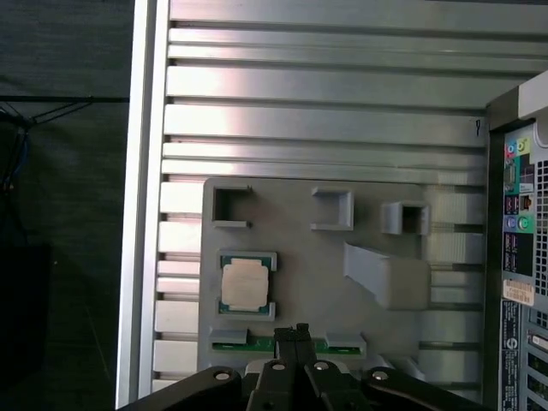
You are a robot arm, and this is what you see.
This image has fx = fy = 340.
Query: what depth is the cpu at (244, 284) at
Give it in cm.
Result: Around 31.9 cm.
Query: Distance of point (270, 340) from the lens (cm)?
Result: That's 32.4 cm.
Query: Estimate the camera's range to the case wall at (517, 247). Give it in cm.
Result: 30.5 cm from the camera.
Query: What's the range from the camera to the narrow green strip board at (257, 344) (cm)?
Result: About 31.7 cm from the camera.
